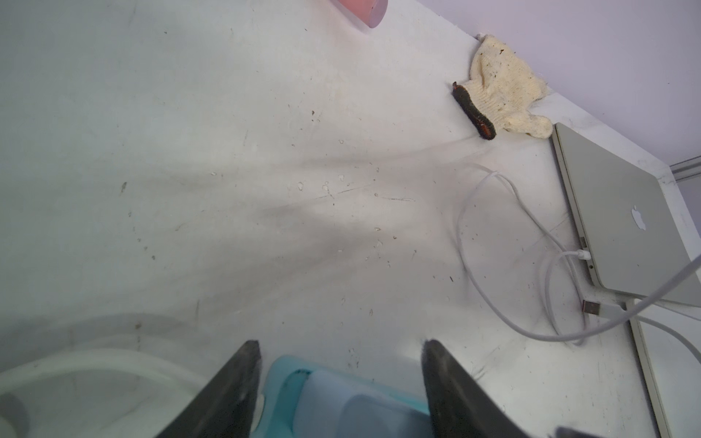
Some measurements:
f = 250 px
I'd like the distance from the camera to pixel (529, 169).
around 0.305 metres
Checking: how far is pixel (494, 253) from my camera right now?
around 0.234 metres
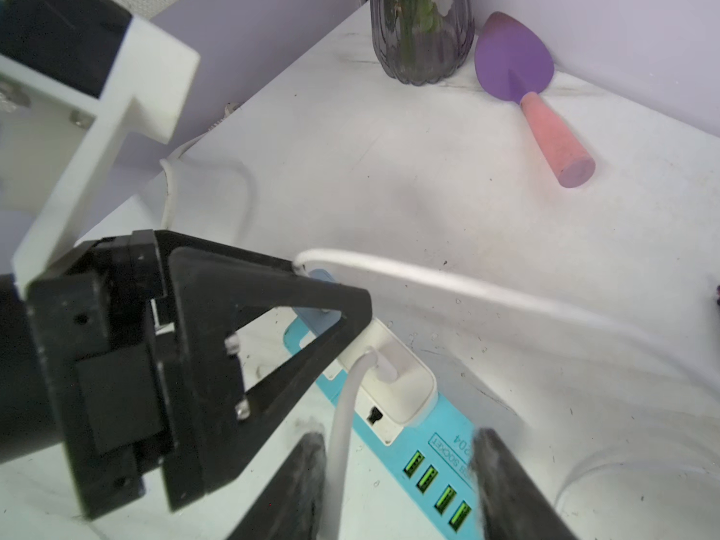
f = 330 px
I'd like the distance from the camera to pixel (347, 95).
around 0.355 metres
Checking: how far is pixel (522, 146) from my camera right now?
around 0.275 metres
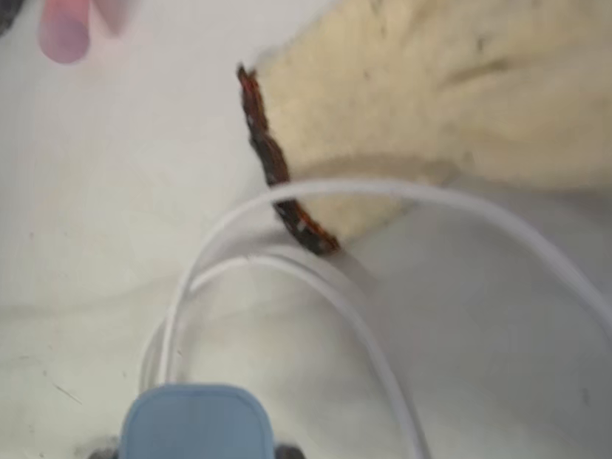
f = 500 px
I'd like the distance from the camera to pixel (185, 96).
around 0.209 metres
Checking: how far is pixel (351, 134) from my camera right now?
around 0.150 metres
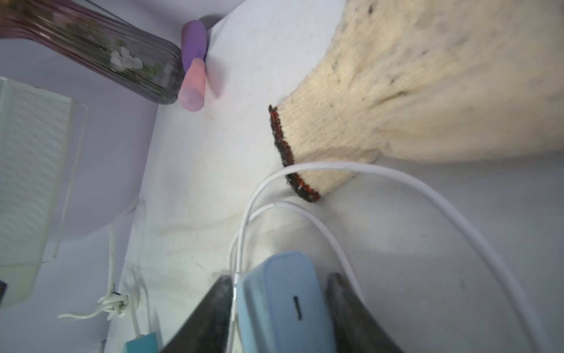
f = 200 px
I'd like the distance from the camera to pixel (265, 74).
around 0.167 metres
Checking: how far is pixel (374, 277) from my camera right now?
around 0.087 metres
